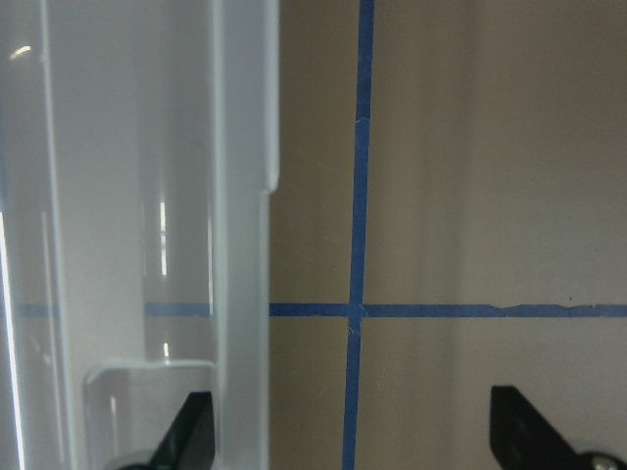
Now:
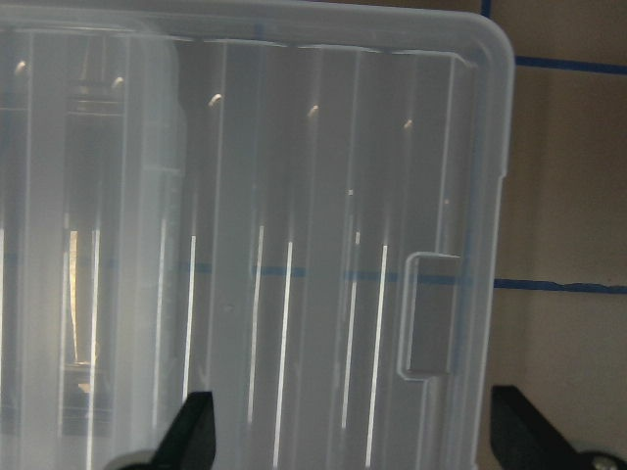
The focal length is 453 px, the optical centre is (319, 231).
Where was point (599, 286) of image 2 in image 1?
[555, 307]
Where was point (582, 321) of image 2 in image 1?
[531, 358]
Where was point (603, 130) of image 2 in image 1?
[564, 76]
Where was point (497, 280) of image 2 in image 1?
[405, 306]
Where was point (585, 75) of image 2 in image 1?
out of view
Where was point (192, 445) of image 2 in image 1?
on the gripper
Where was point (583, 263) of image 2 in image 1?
[532, 277]
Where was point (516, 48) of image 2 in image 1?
out of view
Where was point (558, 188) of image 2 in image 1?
[495, 167]
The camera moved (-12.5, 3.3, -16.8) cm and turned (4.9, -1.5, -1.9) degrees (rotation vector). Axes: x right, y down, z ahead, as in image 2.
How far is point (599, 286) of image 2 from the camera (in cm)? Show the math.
Match in image 1: (555, 307)
Lens distortion: small
Without the rotation = (555, 307) rotated by (-4.9, 1.5, 1.9) degrees = (572, 357)
Disparity in y = 357 - 286 = 71 px
Pixels from centre = 357 - 231 = 126 px
Depth = (focal length * move down - pixels from centre * move ahead) / disparity = (453 * 3.3 - 126 * (-16.8)) / 71 = (1494.9 - (-2116.8)) / 71 = 3611.7 / 71 = 50.9 cm
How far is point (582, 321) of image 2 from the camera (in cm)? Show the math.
Match in image 1: (531, 358)
Lens distortion: small
Without the rotation = (531, 358) rotated by (-4.9, 1.5, 1.9) degrees = (547, 410)
Disparity in y = 410 - 321 = 89 px
Pixels from centre = 410 - 231 = 179 px
Depth = (focal length * move down - pixels from centre * move ahead) / disparity = (453 * 3.3 - 179 * (-16.8)) / 89 = (1494.9 - (-3007.2)) / 89 = 4502.1 / 89 = 50.6 cm
